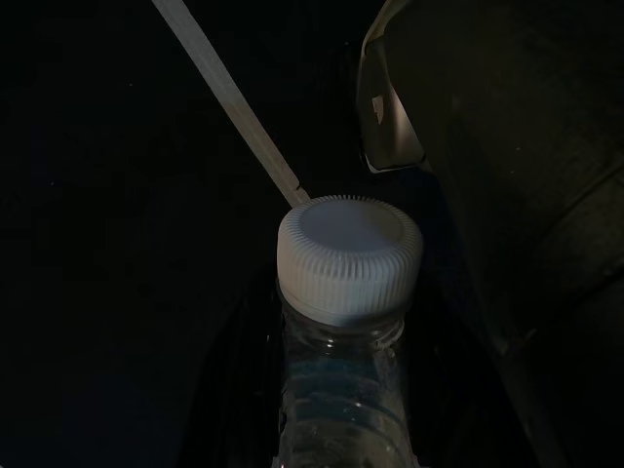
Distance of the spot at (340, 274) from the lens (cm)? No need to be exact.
about 7 centimeters

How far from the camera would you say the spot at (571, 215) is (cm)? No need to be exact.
about 8 centimeters

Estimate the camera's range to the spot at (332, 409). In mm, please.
about 72 millimeters

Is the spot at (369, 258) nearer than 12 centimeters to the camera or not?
yes

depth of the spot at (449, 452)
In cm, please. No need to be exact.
about 7 centimeters

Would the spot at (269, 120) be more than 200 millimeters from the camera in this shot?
yes

